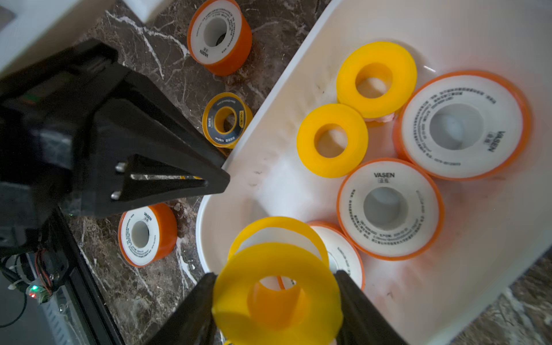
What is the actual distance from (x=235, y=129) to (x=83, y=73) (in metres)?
0.122

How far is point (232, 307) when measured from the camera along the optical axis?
8.3 cm

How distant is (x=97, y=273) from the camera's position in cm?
29.4

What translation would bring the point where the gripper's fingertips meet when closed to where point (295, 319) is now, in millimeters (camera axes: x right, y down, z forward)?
(8, 10, -10)

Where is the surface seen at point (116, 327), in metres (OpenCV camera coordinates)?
(-0.226, 0.208, 0.275)

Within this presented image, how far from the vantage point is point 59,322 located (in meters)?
0.311

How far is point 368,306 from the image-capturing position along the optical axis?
0.068 m

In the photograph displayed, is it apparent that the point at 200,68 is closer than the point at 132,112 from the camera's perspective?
No

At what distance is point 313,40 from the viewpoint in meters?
0.135

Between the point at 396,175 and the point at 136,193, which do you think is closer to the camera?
the point at 136,193

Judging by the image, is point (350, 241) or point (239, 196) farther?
point (239, 196)

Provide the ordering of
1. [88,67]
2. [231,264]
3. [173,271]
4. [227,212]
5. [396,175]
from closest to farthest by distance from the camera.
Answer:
[231,264]
[88,67]
[396,175]
[227,212]
[173,271]

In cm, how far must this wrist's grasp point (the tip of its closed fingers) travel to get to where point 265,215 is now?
10.9

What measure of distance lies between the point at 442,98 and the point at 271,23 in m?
0.180

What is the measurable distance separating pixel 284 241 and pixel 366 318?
3.8 centimetres

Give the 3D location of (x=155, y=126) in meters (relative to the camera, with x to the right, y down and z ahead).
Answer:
(-0.065, -0.023, 0.106)

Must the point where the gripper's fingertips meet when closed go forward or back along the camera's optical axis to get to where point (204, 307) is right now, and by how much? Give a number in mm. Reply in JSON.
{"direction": "back", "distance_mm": 25}

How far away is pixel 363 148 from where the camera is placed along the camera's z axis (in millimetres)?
151

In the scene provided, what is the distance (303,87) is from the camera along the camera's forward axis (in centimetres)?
16.2

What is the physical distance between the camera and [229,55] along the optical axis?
0.674 ft

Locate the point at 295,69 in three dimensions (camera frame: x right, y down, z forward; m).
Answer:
(0.015, -0.069, 0.140)

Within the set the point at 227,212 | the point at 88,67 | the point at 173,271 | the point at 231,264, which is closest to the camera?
the point at 231,264

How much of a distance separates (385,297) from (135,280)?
0.307m

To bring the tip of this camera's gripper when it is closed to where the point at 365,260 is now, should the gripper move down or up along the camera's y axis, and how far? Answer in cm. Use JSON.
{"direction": "down", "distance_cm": 2.4}

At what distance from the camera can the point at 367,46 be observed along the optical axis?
156mm

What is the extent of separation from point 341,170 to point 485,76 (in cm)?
10.9

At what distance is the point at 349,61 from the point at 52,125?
18.4 cm
